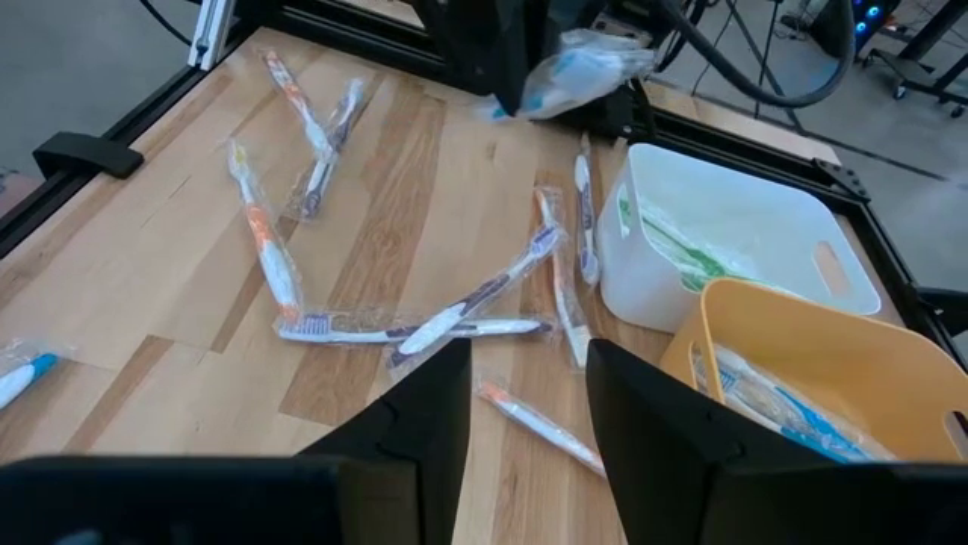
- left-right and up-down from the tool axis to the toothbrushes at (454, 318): 3.1 centimetres to the left; 9.0 centimetres down
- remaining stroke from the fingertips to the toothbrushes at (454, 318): 20.7 centimetres
